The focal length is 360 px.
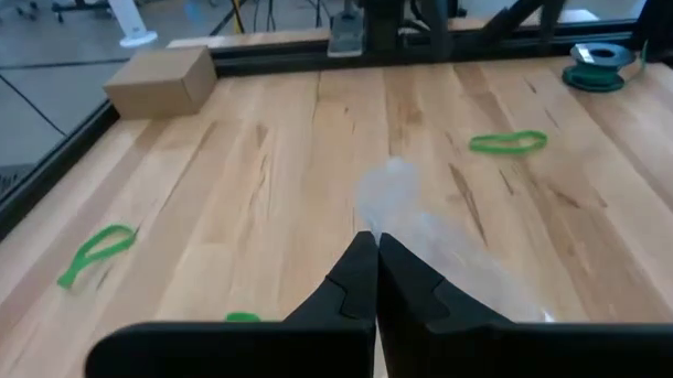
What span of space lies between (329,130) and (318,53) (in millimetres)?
186

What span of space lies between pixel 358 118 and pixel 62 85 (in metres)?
2.88

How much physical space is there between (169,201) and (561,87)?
46.9 cm

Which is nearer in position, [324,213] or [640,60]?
[324,213]

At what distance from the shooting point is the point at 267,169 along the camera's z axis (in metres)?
0.37

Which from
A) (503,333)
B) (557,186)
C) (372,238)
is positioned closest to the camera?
(503,333)

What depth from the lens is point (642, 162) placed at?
32.2 cm

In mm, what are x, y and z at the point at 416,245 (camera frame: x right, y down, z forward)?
(63, 44, 280)

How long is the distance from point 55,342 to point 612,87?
0.59 metres

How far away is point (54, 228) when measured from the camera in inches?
13.43

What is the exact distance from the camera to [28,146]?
1.93 metres

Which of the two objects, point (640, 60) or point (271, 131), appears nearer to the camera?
point (271, 131)

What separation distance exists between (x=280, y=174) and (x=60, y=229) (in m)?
0.21

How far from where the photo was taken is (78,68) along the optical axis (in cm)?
268.0

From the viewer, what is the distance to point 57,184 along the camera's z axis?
393mm

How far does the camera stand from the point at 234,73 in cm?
54.4

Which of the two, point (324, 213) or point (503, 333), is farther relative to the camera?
point (324, 213)

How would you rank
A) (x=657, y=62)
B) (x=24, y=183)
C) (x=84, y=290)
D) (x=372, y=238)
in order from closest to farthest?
(x=372, y=238) → (x=84, y=290) → (x=24, y=183) → (x=657, y=62)

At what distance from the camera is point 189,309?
0.26 meters

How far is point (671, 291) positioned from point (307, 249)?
0.26 metres

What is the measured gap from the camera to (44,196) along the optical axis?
1.242 ft

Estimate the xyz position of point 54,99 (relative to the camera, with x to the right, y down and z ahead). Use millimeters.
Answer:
(-1823, -578, 2331)

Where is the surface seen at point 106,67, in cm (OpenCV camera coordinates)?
(-169.4, -89.4, 264.8)
